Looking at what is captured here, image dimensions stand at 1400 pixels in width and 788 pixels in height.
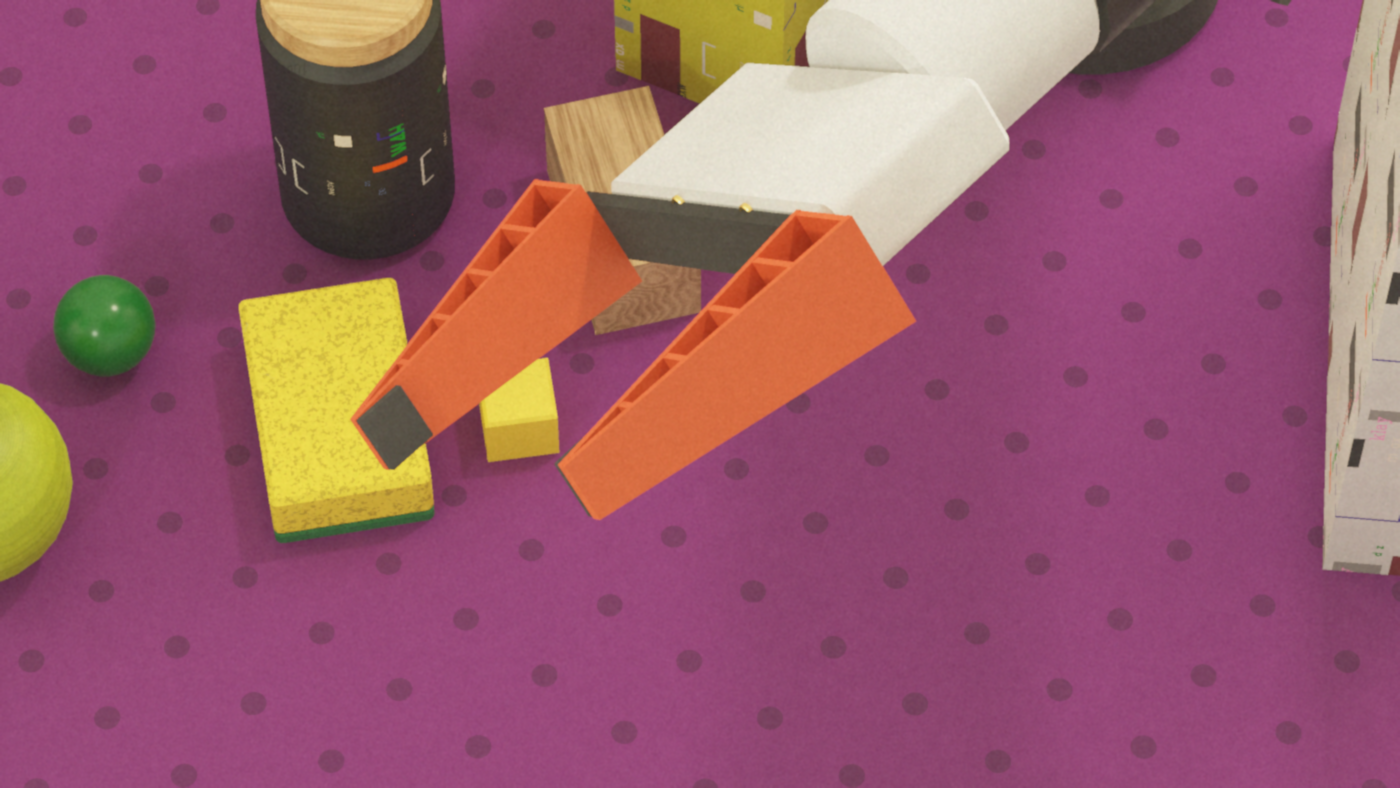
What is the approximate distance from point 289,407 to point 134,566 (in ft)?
0.256

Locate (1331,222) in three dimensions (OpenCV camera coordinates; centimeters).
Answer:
(23.3, -6.3, 165.4)

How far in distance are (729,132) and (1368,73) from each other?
394mm

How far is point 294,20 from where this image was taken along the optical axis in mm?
1536

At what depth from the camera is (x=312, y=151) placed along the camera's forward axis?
5.204 feet

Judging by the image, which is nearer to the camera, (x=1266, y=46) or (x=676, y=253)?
(x=676, y=253)

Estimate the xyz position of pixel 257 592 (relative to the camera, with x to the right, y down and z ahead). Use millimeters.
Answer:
(-155, 69, 1571)

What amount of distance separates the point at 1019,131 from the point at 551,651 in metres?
0.280

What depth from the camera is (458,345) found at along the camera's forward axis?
4.032ft

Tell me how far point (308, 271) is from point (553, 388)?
10.4 centimetres

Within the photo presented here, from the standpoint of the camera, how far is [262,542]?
1.582m

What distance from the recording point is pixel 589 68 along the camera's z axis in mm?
1692

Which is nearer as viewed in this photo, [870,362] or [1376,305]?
[1376,305]

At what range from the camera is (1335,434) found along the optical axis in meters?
1.568

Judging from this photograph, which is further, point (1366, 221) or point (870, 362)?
point (870, 362)

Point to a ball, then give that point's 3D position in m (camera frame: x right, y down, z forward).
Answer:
(104, 325), at (-0.211, -0.024, 1.590)

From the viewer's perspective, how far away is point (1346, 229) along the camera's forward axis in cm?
159.1

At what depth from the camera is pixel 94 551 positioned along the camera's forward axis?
62.20 inches
